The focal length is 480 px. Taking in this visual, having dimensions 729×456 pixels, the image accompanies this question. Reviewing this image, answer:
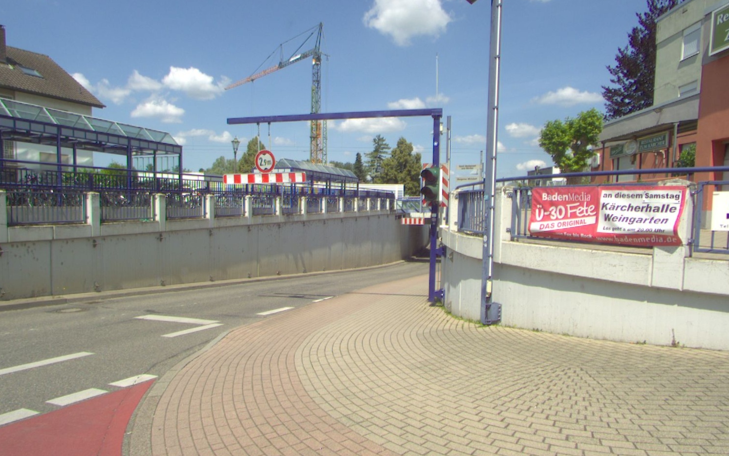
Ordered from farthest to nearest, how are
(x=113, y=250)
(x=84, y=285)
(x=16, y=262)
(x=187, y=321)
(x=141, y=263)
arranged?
(x=141, y=263) > (x=113, y=250) > (x=84, y=285) > (x=16, y=262) > (x=187, y=321)

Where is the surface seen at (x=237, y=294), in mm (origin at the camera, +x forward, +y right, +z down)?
(14957, -4046, 2040)

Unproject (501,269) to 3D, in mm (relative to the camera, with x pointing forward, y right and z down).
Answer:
(7872, 2190, 638)

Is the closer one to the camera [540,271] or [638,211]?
[638,211]

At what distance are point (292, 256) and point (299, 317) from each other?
575 inches

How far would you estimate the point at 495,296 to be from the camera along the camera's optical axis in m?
7.97

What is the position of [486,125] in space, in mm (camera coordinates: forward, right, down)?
(7624, 1883, -1519)

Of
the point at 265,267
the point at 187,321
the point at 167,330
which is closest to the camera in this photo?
the point at 167,330

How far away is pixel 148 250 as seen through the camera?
587 inches

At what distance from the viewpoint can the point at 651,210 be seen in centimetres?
572

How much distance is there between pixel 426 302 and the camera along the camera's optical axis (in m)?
12.9

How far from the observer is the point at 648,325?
584 centimetres

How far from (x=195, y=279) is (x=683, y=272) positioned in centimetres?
1508

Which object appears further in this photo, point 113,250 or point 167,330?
point 113,250

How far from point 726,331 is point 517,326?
2638 mm

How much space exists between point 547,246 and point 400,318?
348 centimetres

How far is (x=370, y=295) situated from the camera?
14.6 meters

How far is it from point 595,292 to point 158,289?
41.5 feet

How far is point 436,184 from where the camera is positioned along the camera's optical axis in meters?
11.3

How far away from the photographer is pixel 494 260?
7.82 m

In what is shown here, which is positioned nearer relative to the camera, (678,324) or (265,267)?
(678,324)

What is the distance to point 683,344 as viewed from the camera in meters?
5.59

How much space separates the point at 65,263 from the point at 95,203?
5.83 ft
